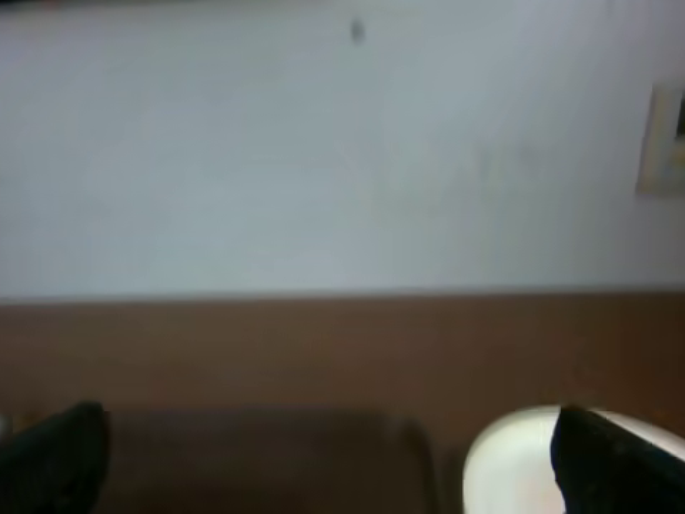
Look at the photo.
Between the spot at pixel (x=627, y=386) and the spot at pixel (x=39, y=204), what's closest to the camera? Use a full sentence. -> Of the spot at pixel (x=627, y=386) and the spot at pixel (x=39, y=204), the camera is closer to the spot at pixel (x=627, y=386).
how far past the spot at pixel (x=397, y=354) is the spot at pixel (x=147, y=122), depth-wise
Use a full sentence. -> Compared with the spot at pixel (x=397, y=354), the spot at pixel (x=147, y=122) is farther from the lens by 80 millimetres.
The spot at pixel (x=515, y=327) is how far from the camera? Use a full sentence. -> The range from the camera to the spot at pixel (x=515, y=327) is 555 millimetres.
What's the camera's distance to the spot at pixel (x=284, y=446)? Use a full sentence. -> The spot at pixel (x=284, y=446) has a depth from the camera of 380 millimetres.
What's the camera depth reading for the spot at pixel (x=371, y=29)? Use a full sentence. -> The spot at pixel (x=371, y=29) appears at a camera distance of 543 millimetres.
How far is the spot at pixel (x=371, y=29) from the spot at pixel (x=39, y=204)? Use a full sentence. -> distance from the spot at pixel (x=371, y=29) to the spot at pixel (x=39, y=204) is roughly 505 millimetres
